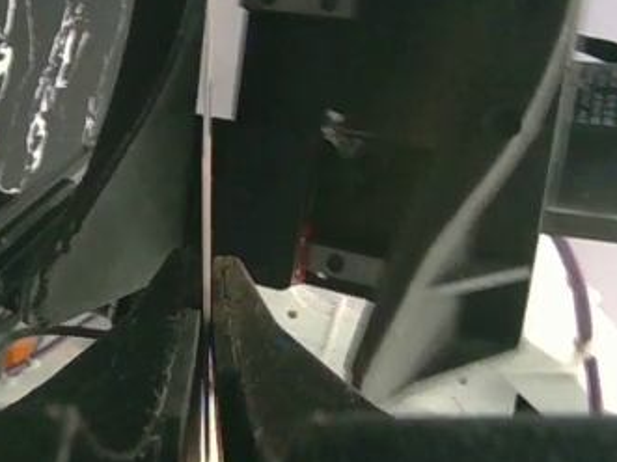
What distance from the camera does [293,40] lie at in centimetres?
24.3

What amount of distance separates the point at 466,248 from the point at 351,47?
0.225 ft

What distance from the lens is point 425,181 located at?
0.191 m

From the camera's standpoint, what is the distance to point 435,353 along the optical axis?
199 millimetres

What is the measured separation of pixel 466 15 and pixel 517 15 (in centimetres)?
1.3

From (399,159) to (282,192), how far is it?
3.6 cm

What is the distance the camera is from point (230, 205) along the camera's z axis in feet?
0.824

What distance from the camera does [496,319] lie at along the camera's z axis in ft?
0.709

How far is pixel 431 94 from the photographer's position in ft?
0.735

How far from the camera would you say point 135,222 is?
220 millimetres

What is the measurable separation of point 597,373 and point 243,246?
0.254 metres

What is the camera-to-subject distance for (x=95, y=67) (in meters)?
0.550

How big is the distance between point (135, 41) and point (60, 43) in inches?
10.32

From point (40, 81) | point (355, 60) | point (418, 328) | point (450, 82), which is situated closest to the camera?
point (418, 328)

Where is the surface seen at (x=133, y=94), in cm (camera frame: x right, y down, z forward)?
(-5.0, -3.9, 22.3)

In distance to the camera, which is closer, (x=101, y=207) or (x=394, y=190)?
(x=101, y=207)

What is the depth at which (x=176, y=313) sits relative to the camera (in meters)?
0.106

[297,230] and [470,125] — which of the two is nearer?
[470,125]

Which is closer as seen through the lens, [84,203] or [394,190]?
[84,203]

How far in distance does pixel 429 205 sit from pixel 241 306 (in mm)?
87

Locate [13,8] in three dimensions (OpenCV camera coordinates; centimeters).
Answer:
(-15.1, -11.4, 39.2)

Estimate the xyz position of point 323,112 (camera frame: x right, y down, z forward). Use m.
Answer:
(0.004, -0.035, 0.241)

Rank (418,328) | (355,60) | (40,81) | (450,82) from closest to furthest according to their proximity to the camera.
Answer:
1. (418,328)
2. (450,82)
3. (355,60)
4. (40,81)
